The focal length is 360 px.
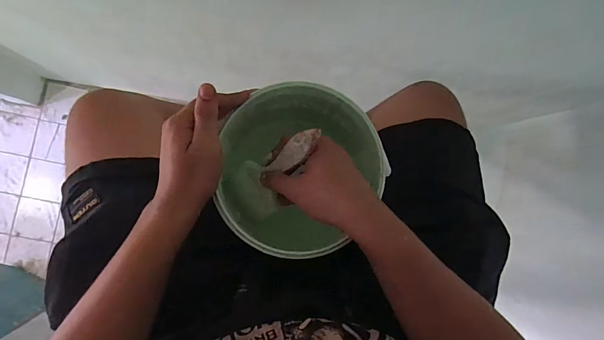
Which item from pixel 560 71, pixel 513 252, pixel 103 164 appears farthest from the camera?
pixel 513 252

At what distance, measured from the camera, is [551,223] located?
1.373m

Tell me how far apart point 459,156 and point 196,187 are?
13.59 inches

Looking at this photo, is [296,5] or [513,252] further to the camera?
[513,252]

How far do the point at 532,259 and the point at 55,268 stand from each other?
165.9cm

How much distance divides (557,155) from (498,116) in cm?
28.9

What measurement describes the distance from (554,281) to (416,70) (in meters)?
1.050

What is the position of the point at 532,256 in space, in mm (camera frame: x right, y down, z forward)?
(947, 356, 1482)

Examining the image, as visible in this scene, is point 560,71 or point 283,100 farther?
point 560,71

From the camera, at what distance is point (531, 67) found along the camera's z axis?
1.307 metres

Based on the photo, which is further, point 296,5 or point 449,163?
point 296,5

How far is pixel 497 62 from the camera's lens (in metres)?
1.423

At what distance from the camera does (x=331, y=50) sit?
1314 millimetres

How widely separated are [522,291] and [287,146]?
1.632m

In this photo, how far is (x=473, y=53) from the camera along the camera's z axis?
1.494m

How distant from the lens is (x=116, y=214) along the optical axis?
1.345 feet

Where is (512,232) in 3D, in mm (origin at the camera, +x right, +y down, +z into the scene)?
(906, 269, 1552)

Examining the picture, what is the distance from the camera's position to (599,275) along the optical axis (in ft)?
4.010

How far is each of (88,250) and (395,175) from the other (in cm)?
38.7

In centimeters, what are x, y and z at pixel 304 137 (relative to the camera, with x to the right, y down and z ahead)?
(0.2, -3.0, 33.4)

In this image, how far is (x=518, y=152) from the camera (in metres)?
1.442

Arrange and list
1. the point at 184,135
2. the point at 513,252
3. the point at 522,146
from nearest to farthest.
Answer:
the point at 184,135 < the point at 522,146 < the point at 513,252

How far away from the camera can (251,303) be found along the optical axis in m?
0.394
